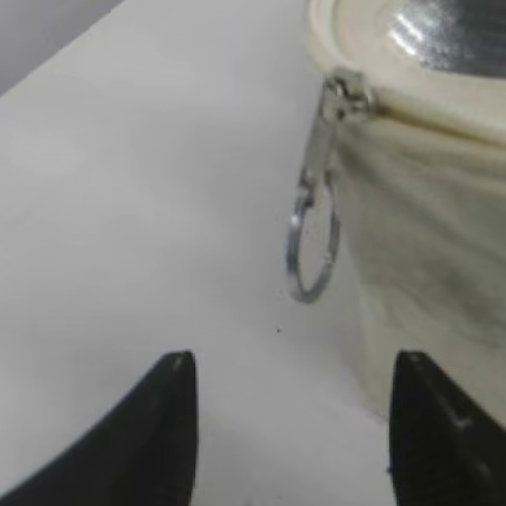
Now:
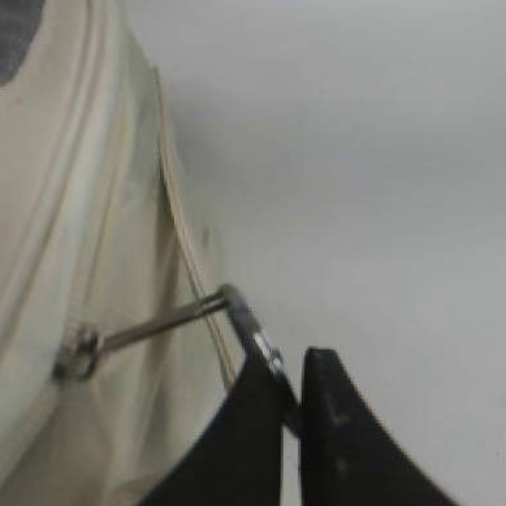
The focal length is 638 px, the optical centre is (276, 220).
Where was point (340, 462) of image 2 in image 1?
on the gripper
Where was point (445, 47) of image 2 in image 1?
out of view
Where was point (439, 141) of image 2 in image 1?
out of view
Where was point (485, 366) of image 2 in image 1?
out of view
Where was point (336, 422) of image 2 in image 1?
on the gripper
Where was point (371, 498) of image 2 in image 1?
on the gripper
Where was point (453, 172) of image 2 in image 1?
out of view
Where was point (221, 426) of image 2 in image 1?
on the gripper
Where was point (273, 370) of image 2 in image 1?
on the gripper
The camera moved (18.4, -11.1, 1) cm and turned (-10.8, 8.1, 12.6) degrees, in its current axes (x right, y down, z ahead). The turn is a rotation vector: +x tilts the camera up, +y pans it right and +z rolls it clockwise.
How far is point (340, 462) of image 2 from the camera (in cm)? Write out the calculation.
Match in image 1: it moves with the camera, so can't triangulate
Estimated depth ≈ 8.0 cm
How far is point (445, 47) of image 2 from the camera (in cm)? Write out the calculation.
Match in image 1: out of view, so can't triangulate
Estimated depth ≈ 28.8 cm
